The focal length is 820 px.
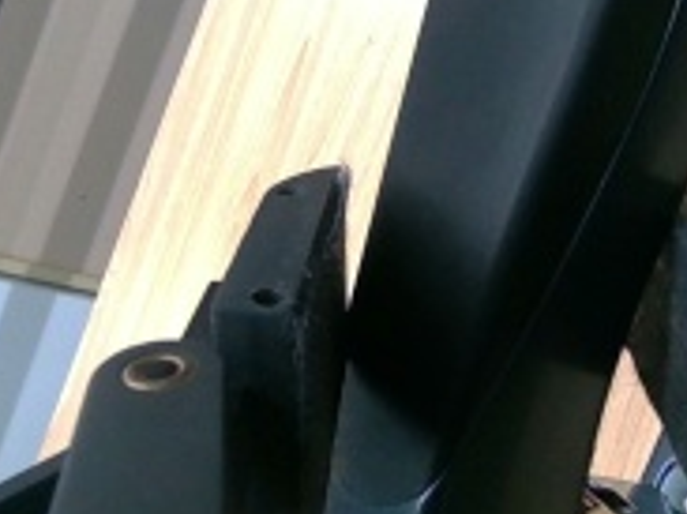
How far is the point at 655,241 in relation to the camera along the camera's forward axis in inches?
3.21

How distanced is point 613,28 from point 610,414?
5.44 inches

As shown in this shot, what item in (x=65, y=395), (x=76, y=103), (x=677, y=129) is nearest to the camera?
(x=677, y=129)

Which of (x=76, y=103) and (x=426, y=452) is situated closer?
(x=426, y=452)

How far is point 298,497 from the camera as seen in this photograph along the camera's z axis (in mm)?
82

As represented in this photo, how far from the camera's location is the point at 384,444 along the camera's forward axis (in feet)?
0.289

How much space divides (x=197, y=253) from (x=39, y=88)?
1144 millimetres

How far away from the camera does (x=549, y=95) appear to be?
73 millimetres

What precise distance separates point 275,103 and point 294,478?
0.335 meters

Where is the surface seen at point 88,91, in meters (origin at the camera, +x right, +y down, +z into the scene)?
(-0.459, -0.301, 1.493)

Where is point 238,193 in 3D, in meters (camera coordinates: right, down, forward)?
(-0.052, -0.032, 0.411)

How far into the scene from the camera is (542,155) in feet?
0.242

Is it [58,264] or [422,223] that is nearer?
[422,223]

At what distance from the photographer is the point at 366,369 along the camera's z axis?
9.2 centimetres

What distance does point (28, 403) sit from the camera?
1.468 metres

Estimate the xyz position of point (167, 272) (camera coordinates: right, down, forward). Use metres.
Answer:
(-0.098, 0.008, 0.467)

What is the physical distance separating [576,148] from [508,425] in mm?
29

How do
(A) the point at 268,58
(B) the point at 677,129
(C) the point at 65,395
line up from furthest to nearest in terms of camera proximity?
(C) the point at 65,395 > (A) the point at 268,58 > (B) the point at 677,129

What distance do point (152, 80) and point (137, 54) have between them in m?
0.055

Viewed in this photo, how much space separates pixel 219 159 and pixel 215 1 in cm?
14.3

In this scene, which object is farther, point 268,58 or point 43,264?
point 43,264

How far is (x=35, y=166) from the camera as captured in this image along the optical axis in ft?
4.802

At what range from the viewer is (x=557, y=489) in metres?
0.088
